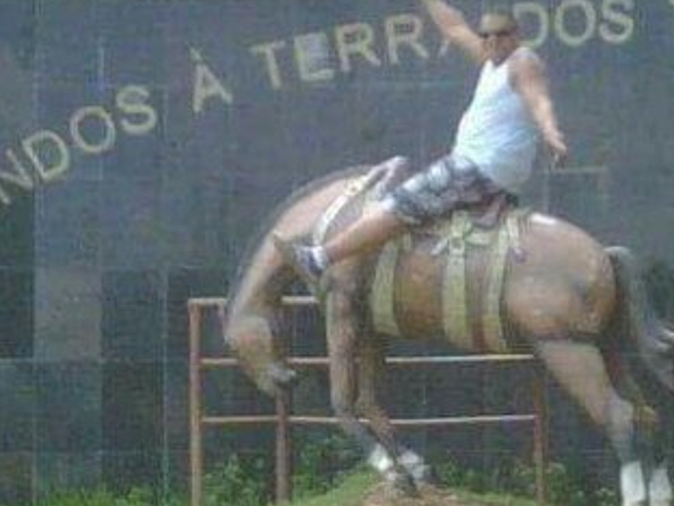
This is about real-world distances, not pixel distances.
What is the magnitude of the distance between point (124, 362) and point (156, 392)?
0.24 metres

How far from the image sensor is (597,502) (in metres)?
14.5

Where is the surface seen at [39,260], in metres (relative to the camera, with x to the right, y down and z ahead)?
(-1.61, 0.04, 14.80)

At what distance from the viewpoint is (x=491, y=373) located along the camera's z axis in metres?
14.7

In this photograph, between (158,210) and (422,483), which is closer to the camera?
(422,483)

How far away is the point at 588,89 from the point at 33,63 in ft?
9.95

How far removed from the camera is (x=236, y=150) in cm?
1490

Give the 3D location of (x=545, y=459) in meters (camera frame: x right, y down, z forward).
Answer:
(1.09, 1.08, 14.20)

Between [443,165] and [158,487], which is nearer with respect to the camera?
[443,165]

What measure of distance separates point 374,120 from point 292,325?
122 cm

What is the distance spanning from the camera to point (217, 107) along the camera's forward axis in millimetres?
14916

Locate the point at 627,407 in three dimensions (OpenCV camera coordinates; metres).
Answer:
(1.28, 0.68, 11.89)

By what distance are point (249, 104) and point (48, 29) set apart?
1172 mm

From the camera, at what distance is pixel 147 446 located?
582 inches

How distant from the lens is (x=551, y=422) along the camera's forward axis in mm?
14622

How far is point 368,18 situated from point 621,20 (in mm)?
1403

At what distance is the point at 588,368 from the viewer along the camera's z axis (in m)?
11.8

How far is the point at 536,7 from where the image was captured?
1473 centimetres

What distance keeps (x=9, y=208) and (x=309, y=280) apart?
3136mm

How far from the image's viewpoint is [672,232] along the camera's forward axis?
14435 millimetres

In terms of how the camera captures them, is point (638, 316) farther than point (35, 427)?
No
